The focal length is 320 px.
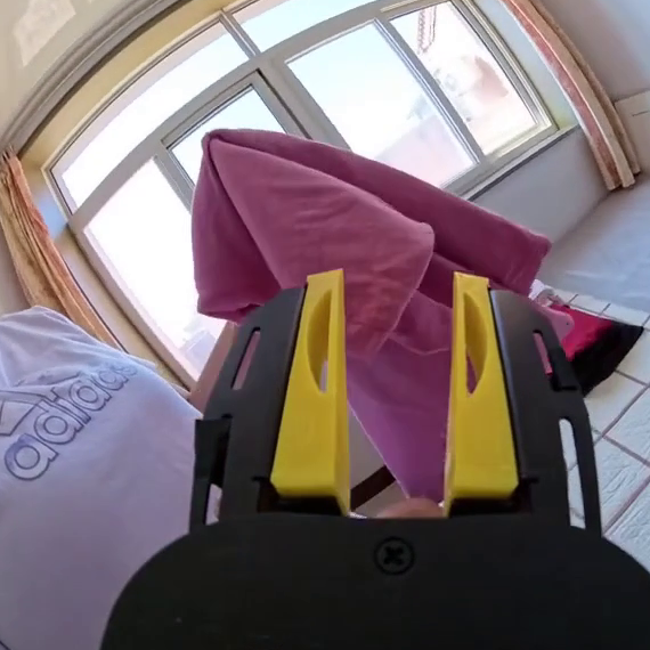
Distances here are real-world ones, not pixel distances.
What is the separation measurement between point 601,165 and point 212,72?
8.556ft

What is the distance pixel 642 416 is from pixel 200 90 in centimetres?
257.2

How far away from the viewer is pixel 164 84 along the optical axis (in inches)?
64.79

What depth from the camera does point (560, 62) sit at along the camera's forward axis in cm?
121.7

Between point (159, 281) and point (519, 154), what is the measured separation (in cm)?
246.5

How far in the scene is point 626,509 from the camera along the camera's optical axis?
1.253 ft

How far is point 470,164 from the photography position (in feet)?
5.795

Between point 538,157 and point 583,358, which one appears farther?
point 538,157

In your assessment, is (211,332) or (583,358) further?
(211,332)

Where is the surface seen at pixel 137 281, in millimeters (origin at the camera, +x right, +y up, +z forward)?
(-1216, 265, 1921)

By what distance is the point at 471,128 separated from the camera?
1737mm

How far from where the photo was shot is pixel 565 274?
125.3 cm

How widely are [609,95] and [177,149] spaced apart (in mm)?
2869

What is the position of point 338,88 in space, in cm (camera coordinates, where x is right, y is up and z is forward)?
(0.5, 143.5, 166.8)

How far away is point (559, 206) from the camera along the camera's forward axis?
153.8cm

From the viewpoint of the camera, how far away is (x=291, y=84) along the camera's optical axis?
1.629m

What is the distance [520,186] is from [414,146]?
0.698m

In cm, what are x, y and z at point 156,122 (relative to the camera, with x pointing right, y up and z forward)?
(-113.4, 122.8, 169.7)

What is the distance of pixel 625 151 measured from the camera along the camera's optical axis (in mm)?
1287

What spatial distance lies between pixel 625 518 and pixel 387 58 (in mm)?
2456

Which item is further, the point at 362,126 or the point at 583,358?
the point at 362,126
